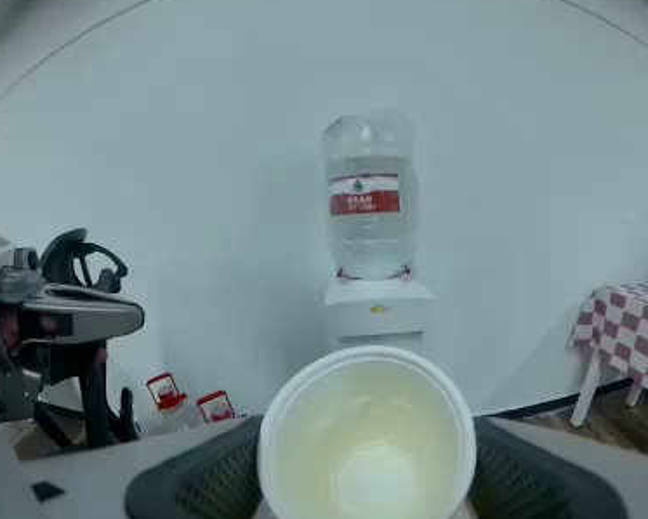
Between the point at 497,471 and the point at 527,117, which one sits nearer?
the point at 497,471

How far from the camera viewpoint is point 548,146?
0.731 m

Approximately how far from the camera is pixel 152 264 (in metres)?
1.012

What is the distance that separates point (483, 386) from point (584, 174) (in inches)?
39.63

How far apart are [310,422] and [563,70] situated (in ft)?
4.488

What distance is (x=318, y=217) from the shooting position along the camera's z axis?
895 mm

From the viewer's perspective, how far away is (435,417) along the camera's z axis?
76 millimetres

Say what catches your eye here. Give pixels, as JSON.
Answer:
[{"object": "yellow cup", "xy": [365, 452]}]

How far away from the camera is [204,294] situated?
1.003 m

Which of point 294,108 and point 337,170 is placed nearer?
point 337,170

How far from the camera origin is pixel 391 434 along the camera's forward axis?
0.275 feet

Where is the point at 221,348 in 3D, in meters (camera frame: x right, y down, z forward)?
(-0.431, 0.357, 1.039)

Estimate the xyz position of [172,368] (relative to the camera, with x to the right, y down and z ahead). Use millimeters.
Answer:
(-712, 485, 1099)

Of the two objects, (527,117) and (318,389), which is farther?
(527,117)

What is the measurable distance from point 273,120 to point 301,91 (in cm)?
13.6

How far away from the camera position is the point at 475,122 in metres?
0.767

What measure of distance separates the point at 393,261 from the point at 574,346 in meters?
1.032

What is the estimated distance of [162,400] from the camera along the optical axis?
0.805m
